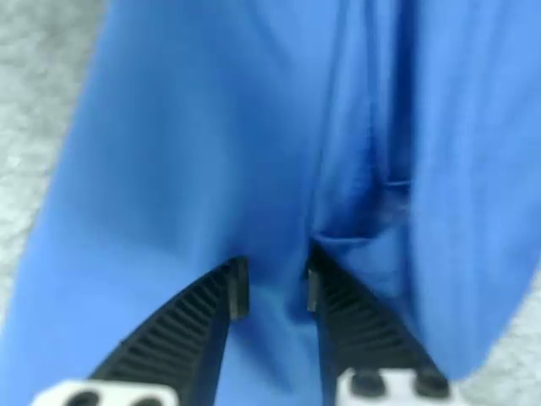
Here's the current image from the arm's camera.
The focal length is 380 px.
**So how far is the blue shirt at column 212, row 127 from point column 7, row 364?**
The vector from the blue shirt at column 212, row 127 to point column 7, row 364 has a length of 0.130 metres.

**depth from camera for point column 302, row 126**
The distance between the lens and point column 302, row 126 is 0.113 metres.

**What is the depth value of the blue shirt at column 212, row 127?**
The z-distance from the camera to the blue shirt at column 212, row 127 is 0.116 metres.

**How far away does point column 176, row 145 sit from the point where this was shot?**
Looking through the camera, point column 176, row 145 is about 0.119 metres away.

